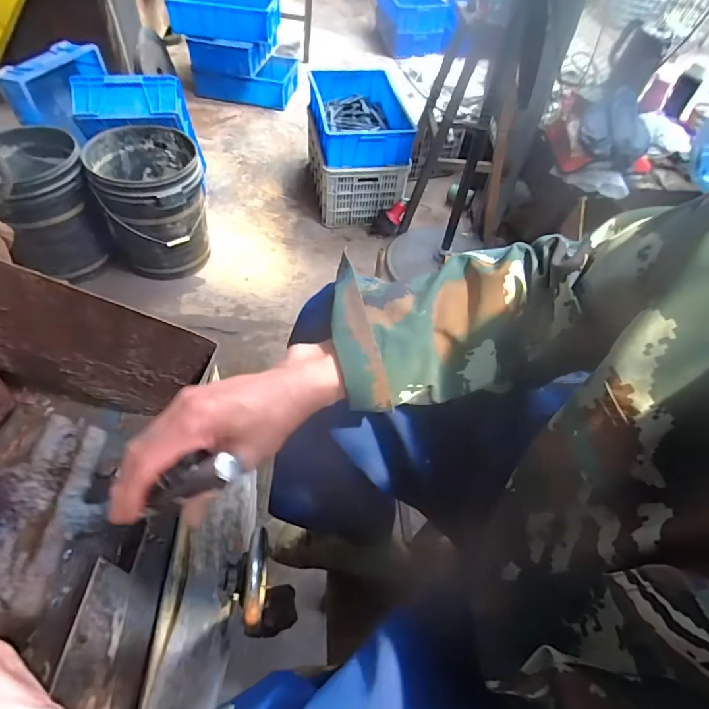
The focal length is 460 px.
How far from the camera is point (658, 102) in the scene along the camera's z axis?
6.120 feet

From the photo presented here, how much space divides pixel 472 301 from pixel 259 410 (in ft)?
0.602

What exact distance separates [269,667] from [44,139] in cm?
186.6

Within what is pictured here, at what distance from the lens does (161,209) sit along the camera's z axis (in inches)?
58.86

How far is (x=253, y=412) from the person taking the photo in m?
0.329

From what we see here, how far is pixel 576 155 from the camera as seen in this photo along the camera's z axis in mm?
1549

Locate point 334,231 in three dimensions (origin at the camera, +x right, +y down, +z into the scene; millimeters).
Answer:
(-89, -545, 2032)

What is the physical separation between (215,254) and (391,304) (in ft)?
5.380

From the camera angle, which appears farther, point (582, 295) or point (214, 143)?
point (214, 143)

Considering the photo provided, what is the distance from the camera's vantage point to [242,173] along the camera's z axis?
2.242 m

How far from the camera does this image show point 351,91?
2081 mm

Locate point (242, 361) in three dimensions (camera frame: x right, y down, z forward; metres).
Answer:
(-0.377, 0.023, 1.535)

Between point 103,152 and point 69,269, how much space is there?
0.431 meters

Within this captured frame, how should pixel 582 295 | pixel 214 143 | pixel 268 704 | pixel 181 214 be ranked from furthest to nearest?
pixel 214 143, pixel 181 214, pixel 582 295, pixel 268 704

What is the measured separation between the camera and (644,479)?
26.7 centimetres

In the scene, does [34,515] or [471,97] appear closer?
[34,515]

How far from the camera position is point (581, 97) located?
161.2 cm

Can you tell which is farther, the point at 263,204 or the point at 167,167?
the point at 263,204

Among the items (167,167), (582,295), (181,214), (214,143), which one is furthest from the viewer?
(214,143)

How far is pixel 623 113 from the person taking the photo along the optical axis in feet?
5.115

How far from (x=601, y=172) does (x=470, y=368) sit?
61.88 inches

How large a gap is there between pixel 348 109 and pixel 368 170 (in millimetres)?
410

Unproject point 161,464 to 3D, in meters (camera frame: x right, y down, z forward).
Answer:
(-0.127, 0.072, 0.301)
